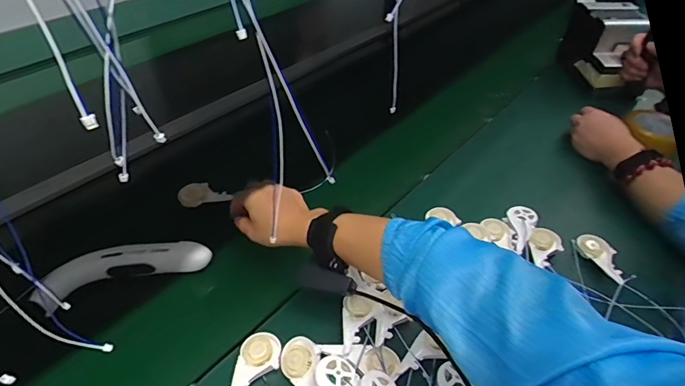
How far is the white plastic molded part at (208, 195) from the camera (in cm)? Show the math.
Edge pixels: (180, 204), (232, 194)
Real span ≈ 8.2 cm
Span in pixels = sqrt((232 - 180)^2 + (204 - 194)^2) = 53 px
Focal length ≈ 430 px
Distance from the camera = focal length * real span / span in pixels = 430 * 8.2 / 53 = 66.5 cm
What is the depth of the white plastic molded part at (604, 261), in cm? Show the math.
Edge pixels: (575, 241), (625, 281)
Real span ≈ 9.0 cm
Span in pixels = sqrt((625 - 575)^2 + (281 - 241)^2) = 64 px
Distance from the camera = focal length * real span / span in pixels = 430 * 9.0 / 64 = 60.5 cm
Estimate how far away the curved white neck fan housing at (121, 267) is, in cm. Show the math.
Edge pixels: (29, 300), (207, 247)
Real span ≈ 24.0 cm
Span in pixels = sqrt((207 - 29)^2 + (300 - 247)^2) = 186 px
Distance from the camera = focal length * real span / span in pixels = 430 * 24.0 / 186 = 55.5 cm
